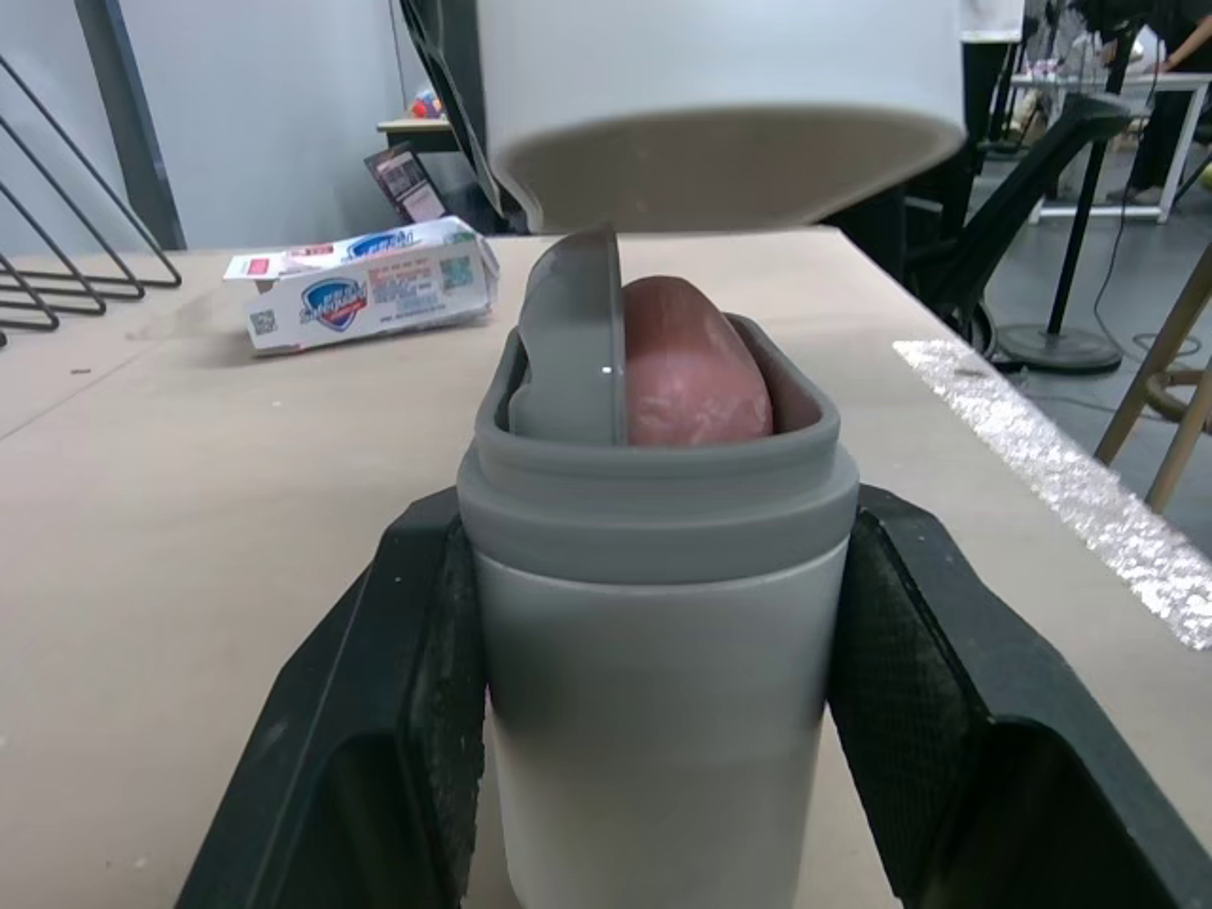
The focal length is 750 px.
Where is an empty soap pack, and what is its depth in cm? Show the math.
Pixel: (368, 279)
Opposite edges: (245, 308), (496, 260)
Size in pixels = sqrt((496 - 245)**2 + (308 - 260)**2) = 256 px
True size ~ 11.5 cm
Distance from the camera = focal length * true size / size in pixels = 750 * 11.5 / 256 = 33.7 cm
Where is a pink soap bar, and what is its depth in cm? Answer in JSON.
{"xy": [694, 360], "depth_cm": 7.5}
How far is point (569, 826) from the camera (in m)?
0.08
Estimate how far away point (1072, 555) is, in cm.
19.6
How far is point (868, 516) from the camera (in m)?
0.08
